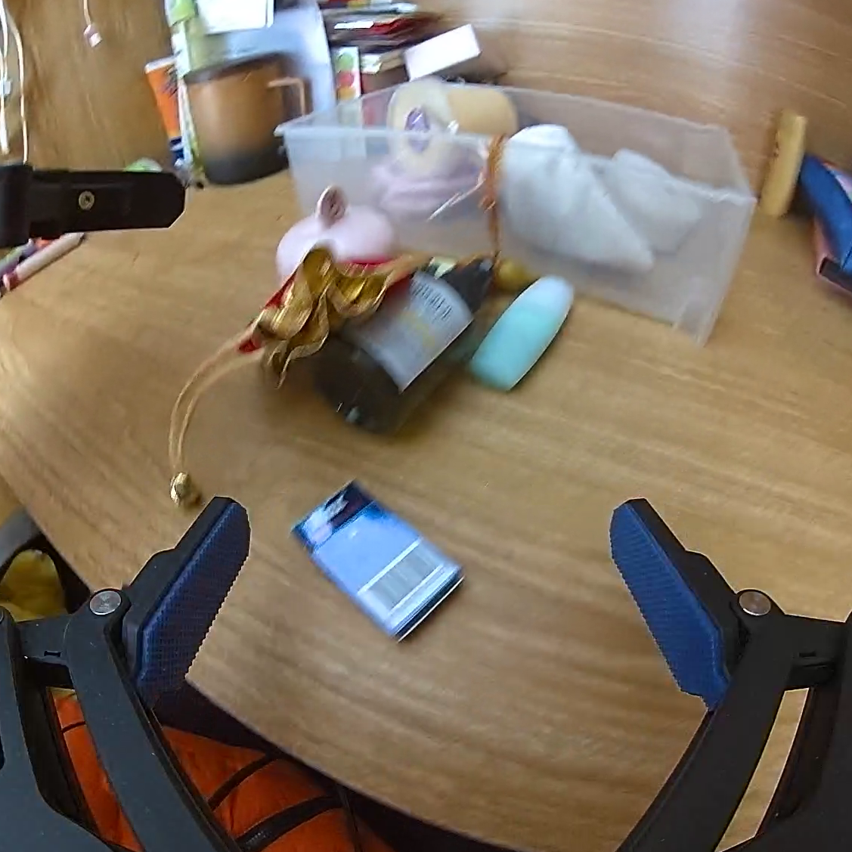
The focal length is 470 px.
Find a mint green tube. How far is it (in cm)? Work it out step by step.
Pixel: (522, 334)
Endpoints: (500, 314), (547, 350)
Apparent span = sqrt((547 - 500)^2 + (350 - 314)^2) = 59 px
True span: about 2.5 cm
Depth = focal length * true span / apparent span = 470 * 2.5 / 59 = 19.9 cm
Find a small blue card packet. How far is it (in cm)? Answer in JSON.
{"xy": [379, 568], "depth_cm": 12.5}
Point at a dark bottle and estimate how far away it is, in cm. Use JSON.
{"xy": [405, 349], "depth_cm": 14.8}
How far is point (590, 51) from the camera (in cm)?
34.2
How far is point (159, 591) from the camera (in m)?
0.067
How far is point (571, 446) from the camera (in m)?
0.162
